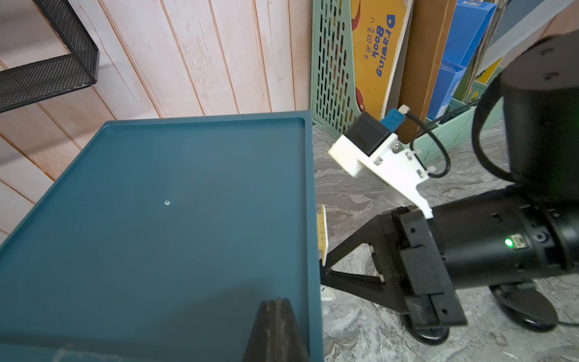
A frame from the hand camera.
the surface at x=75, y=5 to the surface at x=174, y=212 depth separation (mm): 123
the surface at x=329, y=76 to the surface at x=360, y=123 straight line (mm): 302
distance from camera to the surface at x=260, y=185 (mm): 146
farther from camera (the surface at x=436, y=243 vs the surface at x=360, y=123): surface at x=360, y=123
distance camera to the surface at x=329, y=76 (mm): 437
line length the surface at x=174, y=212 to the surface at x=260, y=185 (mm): 58
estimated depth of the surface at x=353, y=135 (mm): 176
